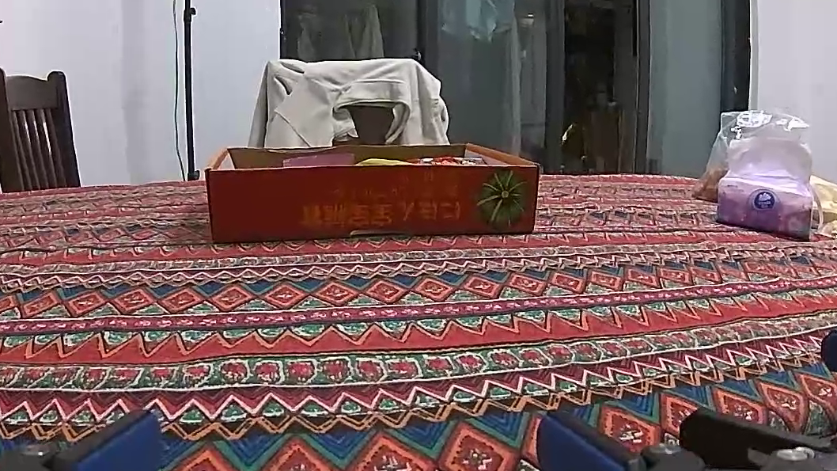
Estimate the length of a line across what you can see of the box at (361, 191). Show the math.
Real size ≈ 31.9 cm
Edges: (207, 196), (537, 186)
Size in the image = √((537 − 207)² + (196 − 186)²) = 330 px
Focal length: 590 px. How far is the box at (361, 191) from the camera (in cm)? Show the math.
Distance from the camera = focal length × real size / size in the image = 590 × 31.9 / 330 = 57.0 cm
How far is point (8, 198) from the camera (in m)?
0.82
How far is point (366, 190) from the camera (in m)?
0.54
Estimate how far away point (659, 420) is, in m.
0.24
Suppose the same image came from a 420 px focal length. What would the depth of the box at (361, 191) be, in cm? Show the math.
Distance from the camera = focal length × real size / size in the image = 420 × 31.9 / 330 = 40.6 cm
